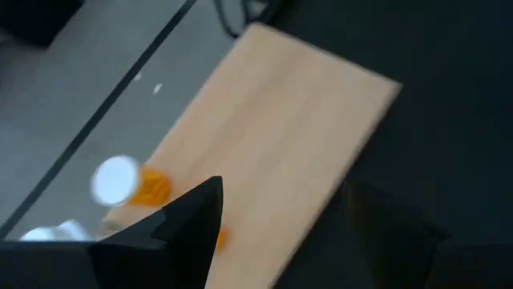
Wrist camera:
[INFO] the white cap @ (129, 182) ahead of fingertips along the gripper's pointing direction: 11 cm
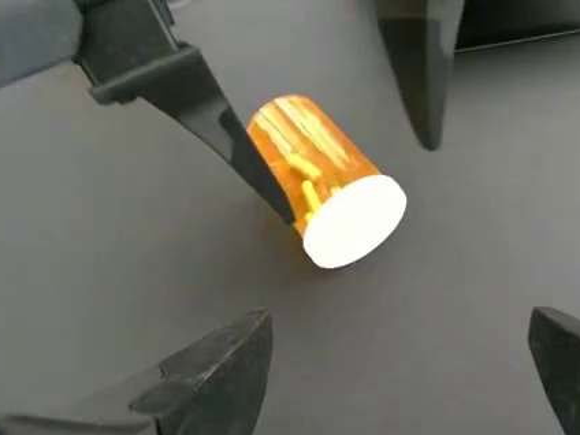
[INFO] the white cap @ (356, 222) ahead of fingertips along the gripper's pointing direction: 8 cm
